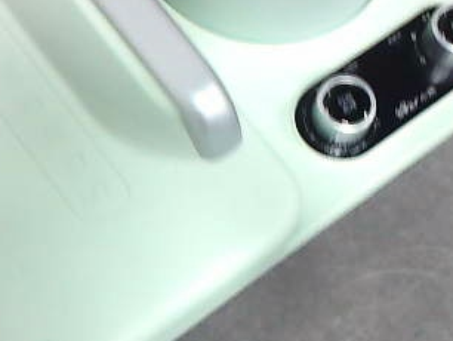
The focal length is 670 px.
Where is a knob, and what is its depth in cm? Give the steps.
Pixel: (345, 101)
Endpoints: (334, 143), (354, 76)
Apparent size = √((354 - 334)² + (143 - 76)²) = 70 px
True size ≈ 3.8 cm
Distance = focal length × true size / apparent size = 670 × 3.8 / 70 = 36.4 cm
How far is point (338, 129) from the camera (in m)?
0.353
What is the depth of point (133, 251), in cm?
30.8
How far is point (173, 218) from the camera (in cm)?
31.5
